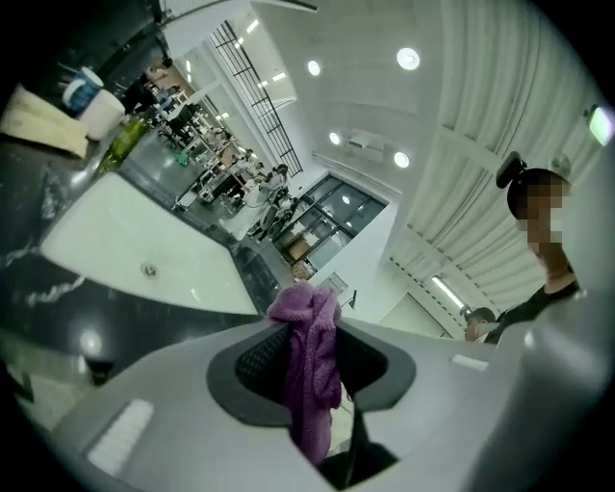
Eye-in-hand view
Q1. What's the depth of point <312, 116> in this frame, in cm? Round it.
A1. Roughly 494 centimetres.

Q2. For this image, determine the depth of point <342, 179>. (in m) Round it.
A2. Roughly 6.11 metres.

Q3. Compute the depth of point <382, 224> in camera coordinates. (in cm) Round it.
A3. Roughly 460 centimetres.

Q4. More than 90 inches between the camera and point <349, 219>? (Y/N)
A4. Y.

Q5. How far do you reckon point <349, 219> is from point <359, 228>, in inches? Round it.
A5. Roughly 22 inches.

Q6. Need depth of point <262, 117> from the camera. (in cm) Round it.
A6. Roughly 417 centimetres.

